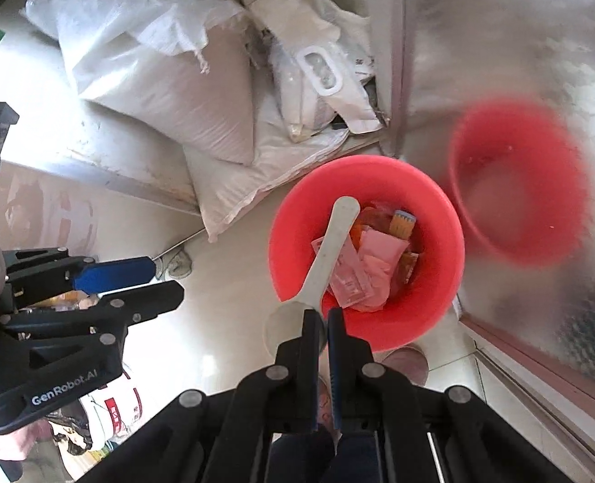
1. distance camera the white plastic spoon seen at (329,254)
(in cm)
Around 12cm.
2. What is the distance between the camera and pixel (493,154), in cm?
Approximately 15cm.
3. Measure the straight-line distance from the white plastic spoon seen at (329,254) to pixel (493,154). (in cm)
The distance is about 14cm.
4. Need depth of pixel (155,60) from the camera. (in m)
Its depth is about 0.22m.
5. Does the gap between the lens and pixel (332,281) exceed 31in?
no
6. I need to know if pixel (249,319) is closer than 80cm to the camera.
yes
